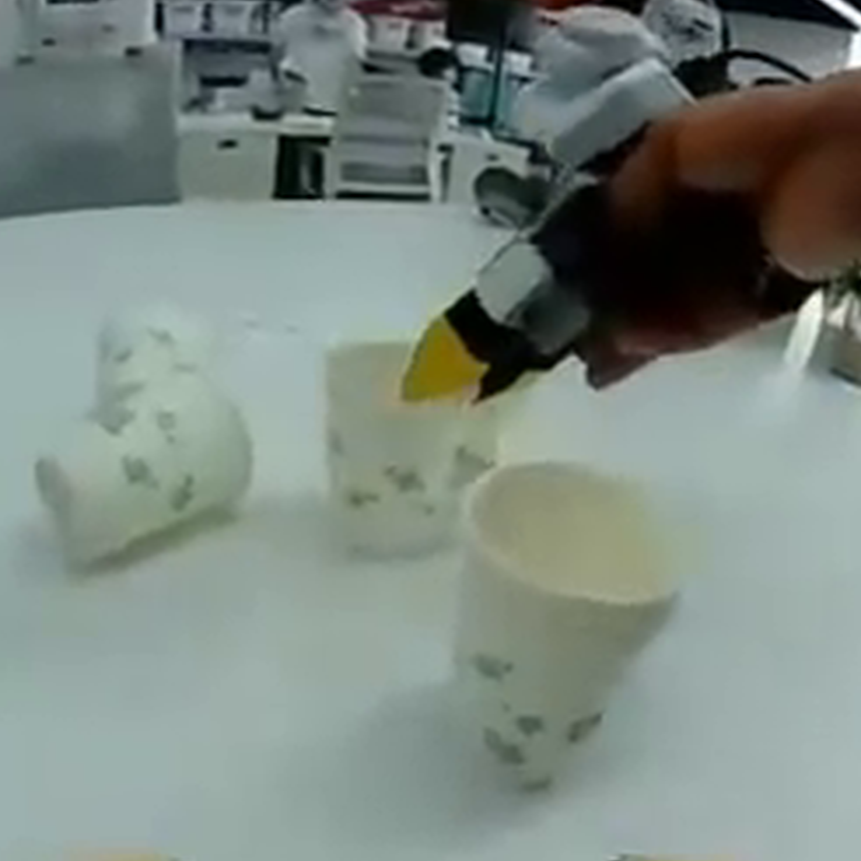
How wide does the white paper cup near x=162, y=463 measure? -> The white paper cup near x=162, y=463: about 0.06m.
